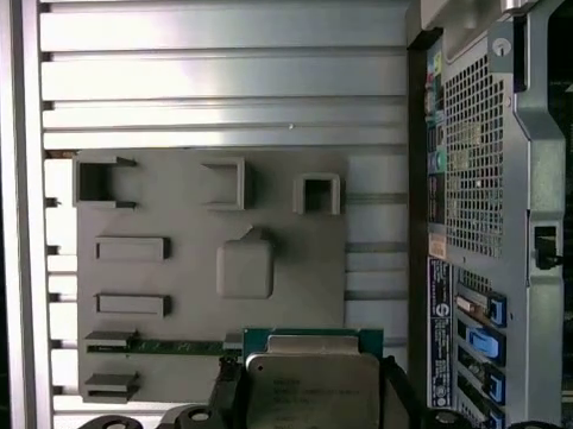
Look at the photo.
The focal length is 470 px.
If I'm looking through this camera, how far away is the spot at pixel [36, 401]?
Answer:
Roughly 0.393 m.
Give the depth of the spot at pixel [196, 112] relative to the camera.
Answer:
Roughly 0.382 m.
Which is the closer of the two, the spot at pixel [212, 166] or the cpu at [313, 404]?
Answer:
The cpu at [313, 404].
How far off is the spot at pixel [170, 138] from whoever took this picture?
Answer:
Roughly 0.383 m.
